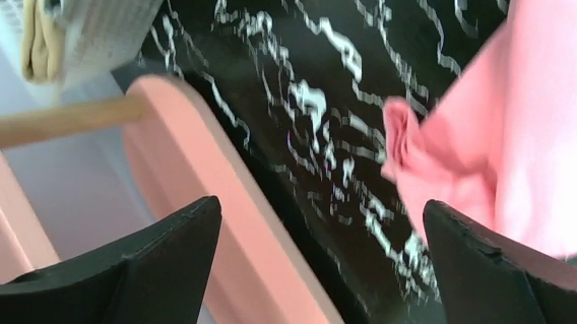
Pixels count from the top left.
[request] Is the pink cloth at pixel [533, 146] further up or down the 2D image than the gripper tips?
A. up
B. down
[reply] A.
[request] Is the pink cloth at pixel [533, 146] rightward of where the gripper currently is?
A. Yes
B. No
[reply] A.
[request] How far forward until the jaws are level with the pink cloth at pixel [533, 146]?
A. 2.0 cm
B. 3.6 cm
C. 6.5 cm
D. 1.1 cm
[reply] C.
